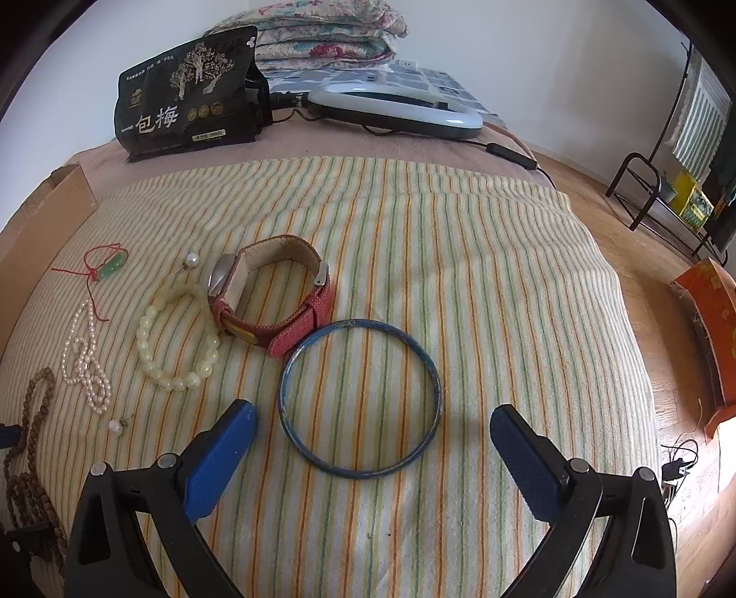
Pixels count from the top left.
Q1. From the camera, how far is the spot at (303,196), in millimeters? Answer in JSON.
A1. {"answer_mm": 185}

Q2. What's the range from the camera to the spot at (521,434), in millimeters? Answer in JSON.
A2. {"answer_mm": 80}

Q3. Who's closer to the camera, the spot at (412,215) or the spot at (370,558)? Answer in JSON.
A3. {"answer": "spot at (370,558)"}

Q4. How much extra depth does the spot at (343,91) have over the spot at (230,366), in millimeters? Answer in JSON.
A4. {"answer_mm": 231}

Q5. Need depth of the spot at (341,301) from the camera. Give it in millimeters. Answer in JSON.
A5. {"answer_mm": 140}

